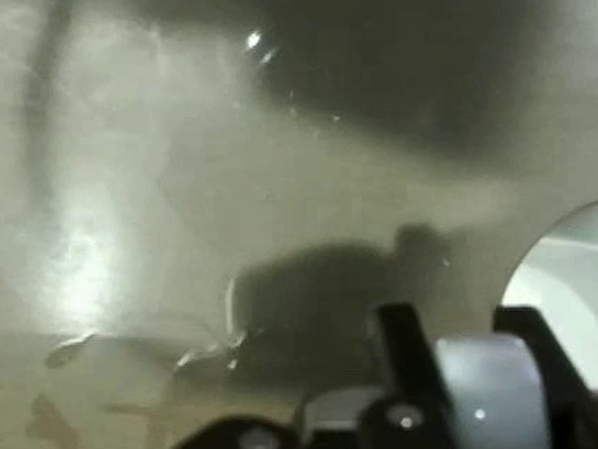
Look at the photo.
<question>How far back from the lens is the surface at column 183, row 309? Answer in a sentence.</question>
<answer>The distance from the camera to the surface at column 183, row 309 comes out to 9.7 in.</answer>
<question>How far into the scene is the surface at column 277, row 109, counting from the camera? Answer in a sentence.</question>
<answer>From the viewpoint of this photo, the surface at column 277, row 109 is 9.3 in away.</answer>
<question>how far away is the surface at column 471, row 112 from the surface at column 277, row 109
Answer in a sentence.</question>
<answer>A string stretched from the surface at column 277, row 109 to the surface at column 471, row 112 would measure 1.8 in.</answer>
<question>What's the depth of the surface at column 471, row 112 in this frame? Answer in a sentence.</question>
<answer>The distance between the lens and the surface at column 471, row 112 is 9.4 in.</answer>
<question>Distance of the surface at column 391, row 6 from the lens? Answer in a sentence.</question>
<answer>In this image, the depth of the surface at column 391, row 6 is roughly 9.1 in.</answer>
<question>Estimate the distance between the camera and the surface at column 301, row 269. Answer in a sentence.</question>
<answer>In this image, the depth of the surface at column 301, row 269 is roughly 9.7 in.</answer>
